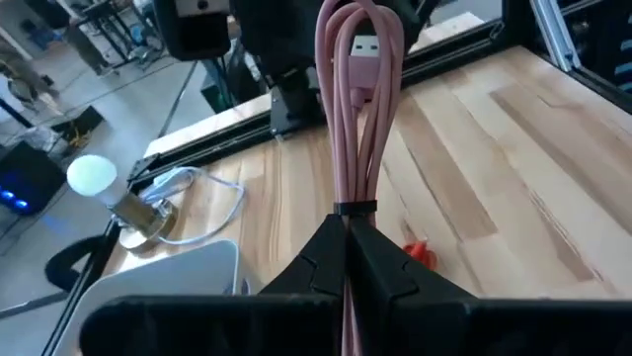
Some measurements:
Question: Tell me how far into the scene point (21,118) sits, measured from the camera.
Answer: 374.3 cm.

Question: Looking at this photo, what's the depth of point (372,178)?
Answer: 10.4 cm.

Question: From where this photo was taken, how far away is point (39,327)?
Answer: 187.8 cm.

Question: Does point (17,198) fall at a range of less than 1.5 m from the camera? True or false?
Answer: False.

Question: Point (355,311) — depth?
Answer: 8.6 cm.

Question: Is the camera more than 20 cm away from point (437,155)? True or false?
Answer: True.

